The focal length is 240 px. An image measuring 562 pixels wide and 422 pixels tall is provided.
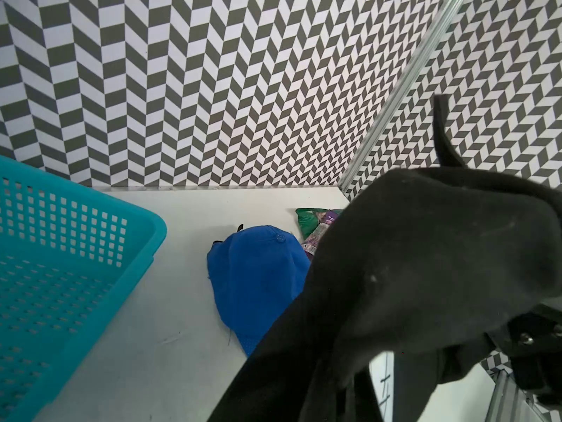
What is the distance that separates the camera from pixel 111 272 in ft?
1.228

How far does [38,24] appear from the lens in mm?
343

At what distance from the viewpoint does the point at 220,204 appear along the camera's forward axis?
0.580 meters

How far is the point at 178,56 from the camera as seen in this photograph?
41.3 cm

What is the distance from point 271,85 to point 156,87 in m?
0.204

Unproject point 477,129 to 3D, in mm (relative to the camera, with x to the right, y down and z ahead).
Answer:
(487, -190, 527)

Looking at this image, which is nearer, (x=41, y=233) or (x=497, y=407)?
(x=41, y=233)

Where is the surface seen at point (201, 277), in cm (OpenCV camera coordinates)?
(-13.4, 11.0, 43.0)

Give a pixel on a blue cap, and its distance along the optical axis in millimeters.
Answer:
(254, 277), 376 millimeters

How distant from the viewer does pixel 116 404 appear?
286 mm

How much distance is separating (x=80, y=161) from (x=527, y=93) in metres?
0.884

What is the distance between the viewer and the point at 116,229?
0.352 meters

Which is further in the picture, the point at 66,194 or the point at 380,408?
the point at 66,194

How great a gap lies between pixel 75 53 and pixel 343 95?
1.620ft

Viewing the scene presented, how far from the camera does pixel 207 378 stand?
32.8 centimetres

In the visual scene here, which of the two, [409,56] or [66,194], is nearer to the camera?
[66,194]

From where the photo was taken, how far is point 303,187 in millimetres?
791

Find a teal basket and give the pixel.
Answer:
(36, 255)

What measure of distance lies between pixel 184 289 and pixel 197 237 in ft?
0.364

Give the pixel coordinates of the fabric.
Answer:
[438,255]
